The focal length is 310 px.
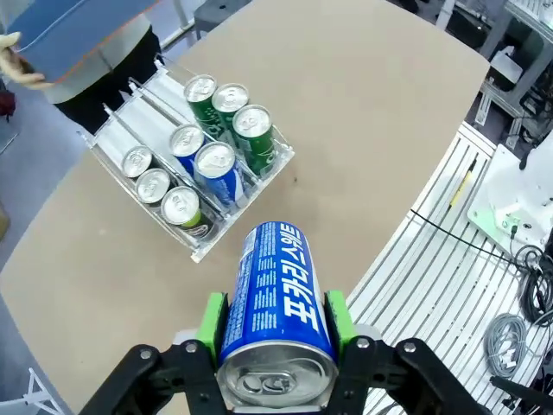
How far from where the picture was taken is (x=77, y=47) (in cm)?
37.1

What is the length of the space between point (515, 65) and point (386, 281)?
1681 mm

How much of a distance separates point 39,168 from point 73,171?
1567 mm

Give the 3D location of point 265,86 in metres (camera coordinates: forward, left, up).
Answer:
(0.589, 0.024, 0.248)

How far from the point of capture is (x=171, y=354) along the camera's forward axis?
0.102m

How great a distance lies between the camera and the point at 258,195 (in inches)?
20.50

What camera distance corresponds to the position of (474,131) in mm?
678

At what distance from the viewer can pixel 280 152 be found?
1.756 ft

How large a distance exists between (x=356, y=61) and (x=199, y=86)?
13.94 inches

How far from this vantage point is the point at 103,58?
60.0cm

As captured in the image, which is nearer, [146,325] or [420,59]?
[146,325]

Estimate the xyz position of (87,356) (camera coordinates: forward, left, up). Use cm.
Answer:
(45.5, 35.2, -27.1)

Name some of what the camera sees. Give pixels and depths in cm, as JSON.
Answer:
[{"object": "blue-and-white Pocari Sweat aluminium can", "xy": [274, 299], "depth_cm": 12.3}]

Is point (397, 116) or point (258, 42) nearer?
point (397, 116)

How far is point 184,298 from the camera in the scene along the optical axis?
0.479m

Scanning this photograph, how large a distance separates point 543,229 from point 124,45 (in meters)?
1.089

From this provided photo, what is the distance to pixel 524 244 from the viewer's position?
1.814 ft

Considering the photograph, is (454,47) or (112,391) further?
(454,47)
